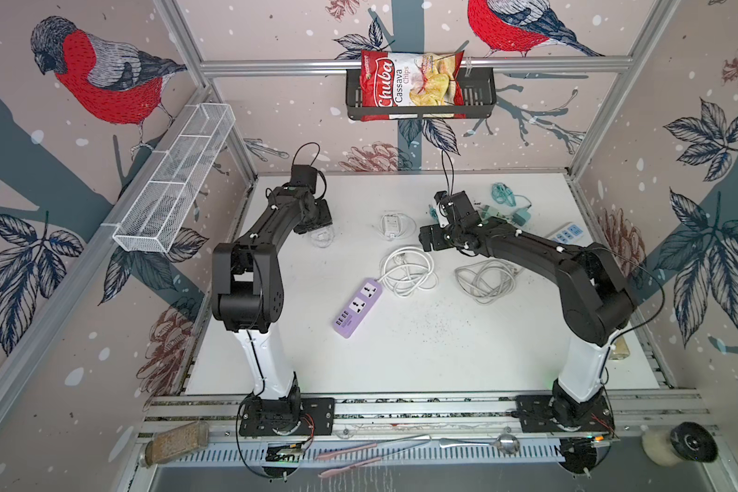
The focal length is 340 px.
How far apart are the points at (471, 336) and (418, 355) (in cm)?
15.0
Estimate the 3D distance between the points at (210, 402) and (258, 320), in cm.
43.1
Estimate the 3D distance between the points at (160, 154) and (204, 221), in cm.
28.0
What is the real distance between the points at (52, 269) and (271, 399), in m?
0.431
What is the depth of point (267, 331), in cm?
54.5
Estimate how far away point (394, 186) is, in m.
1.291
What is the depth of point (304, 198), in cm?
72.1
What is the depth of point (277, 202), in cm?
67.3
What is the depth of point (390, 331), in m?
0.871
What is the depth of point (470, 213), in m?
0.761
